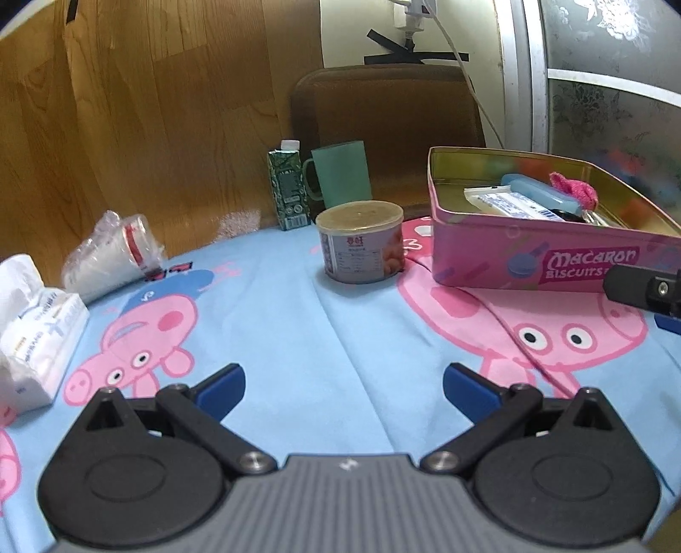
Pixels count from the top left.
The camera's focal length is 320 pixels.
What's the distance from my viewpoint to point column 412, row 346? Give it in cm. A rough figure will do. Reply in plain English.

The camera is 21 centimetres from point column 412, row 346.

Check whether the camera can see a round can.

Yes.

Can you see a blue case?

Yes.

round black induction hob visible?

No.

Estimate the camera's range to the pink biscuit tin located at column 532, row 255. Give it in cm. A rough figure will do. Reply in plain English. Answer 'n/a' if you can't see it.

That's 23 centimetres.

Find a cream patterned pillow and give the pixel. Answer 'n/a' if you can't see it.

n/a

